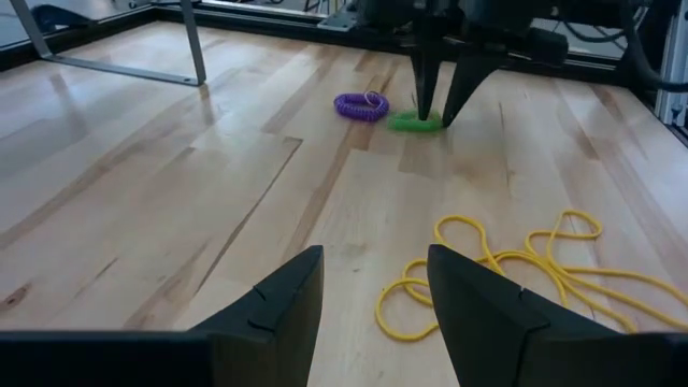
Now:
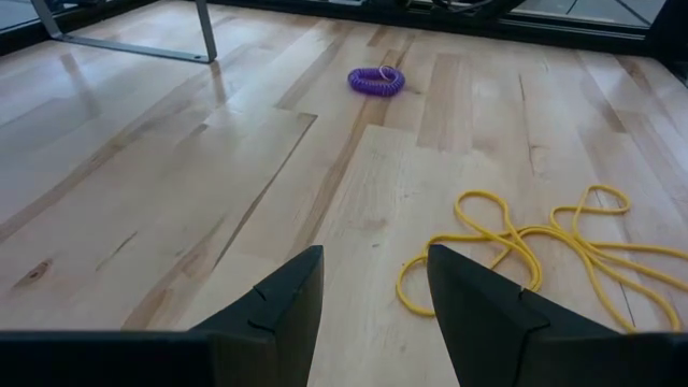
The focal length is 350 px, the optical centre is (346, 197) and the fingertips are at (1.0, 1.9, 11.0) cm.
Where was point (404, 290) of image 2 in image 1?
[383, 315]
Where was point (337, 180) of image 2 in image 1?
[320, 204]
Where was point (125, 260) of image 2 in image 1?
[106, 287]
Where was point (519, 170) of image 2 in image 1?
[497, 195]
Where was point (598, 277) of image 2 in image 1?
[570, 302]
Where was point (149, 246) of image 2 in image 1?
[131, 271]
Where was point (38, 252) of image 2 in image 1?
[18, 275]
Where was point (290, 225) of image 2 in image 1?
[273, 249]
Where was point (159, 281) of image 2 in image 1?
[141, 306]
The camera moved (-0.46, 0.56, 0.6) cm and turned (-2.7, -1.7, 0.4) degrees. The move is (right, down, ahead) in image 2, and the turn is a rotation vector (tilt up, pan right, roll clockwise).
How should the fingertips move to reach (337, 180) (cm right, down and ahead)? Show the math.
Same point in image 1: (320, 204)
Lens distortion: small
Corrected for the turn = (320, 204) rotated by (2.7, 1.7, -0.4) degrees = (330, 188)
Shift in y = 188 - 180 = 8 px, too small to triangulate
Depth ≈ 24.0 cm
Right of the camera = (x - centre x) × depth / focal length = (337 - 346) × 24.0 / 350 = -0.6 cm
Down from the camera = (y - centre y) × depth / focal length = (180 - 197) × 24.0 / 350 = -1.2 cm
From the fingertips = (right, down, depth) - fingertips = (-0.6, -1.2, 24.0) - (1.0, 1.9, 11.0) = (-1.6, -3.1, 13.0) cm
Between the fingers? no
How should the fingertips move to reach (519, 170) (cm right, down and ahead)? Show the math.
Same point in image 1: (497, 195)
Lens distortion: small
Corrected for the turn = (497, 195) rotated by (2.7, 1.7, -0.4) degrees = (510, 177)
Shift in x = 510 - 519 = -9 px, too small to triangulate
Depth ≈ 25.6 cm
Right of the camera = (x - centre x) × depth / focal length = (519 - 346) × 25.6 / 350 = 12.7 cm
Down from the camera = (y - centre y) × depth / focal length = (170 - 197) × 25.6 / 350 = -2.0 cm
From the fingertips = (right, down, depth) - fingertips = (12.7, -2.0, 25.6) - (1.0, 1.9, 11.0) = (11.7, -3.9, 14.6) cm
Between the fingers? no
